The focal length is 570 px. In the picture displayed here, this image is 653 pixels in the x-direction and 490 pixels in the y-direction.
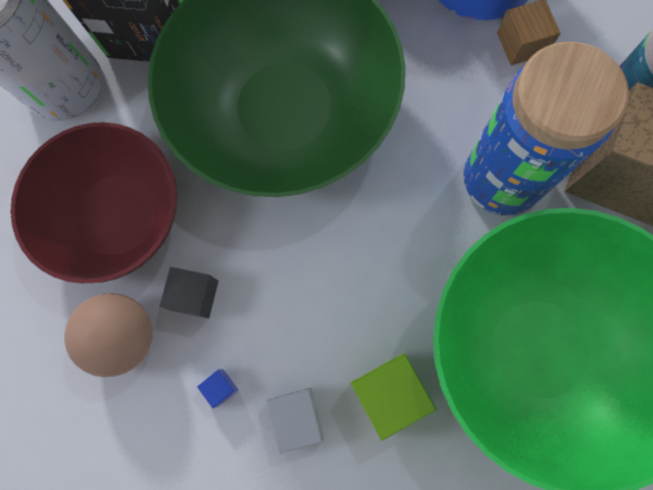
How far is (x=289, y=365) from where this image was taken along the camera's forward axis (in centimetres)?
40.9

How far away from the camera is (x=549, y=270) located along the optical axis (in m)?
0.402

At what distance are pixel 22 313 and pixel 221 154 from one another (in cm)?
19.0

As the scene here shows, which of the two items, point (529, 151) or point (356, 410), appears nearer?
point (529, 151)

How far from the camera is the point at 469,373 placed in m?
0.389

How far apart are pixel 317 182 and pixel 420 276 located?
102 millimetres

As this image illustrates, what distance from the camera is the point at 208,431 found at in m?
0.402

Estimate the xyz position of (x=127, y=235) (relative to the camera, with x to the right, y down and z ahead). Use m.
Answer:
(-0.151, -0.007, 0.431)

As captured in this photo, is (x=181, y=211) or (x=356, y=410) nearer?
(x=356, y=410)

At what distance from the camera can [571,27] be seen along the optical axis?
17.97 inches

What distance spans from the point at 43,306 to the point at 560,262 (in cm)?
37.7

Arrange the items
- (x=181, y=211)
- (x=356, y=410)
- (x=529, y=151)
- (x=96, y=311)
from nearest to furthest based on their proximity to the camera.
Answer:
(x=529, y=151) → (x=96, y=311) → (x=356, y=410) → (x=181, y=211)

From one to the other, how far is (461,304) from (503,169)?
0.096 meters

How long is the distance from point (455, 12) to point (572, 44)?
179 mm

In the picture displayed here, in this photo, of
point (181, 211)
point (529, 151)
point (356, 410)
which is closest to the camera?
point (529, 151)

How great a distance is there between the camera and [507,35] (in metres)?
0.440

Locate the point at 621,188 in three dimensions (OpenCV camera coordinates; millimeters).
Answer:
(200, -38, 386)

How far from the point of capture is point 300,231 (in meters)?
0.430

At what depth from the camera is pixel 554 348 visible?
0.401 metres

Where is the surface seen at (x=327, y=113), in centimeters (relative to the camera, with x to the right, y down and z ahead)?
(0.0, -10.2, 44.5)

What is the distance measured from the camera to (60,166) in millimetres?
425

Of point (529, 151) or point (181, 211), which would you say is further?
point (181, 211)

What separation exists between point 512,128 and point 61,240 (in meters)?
0.324
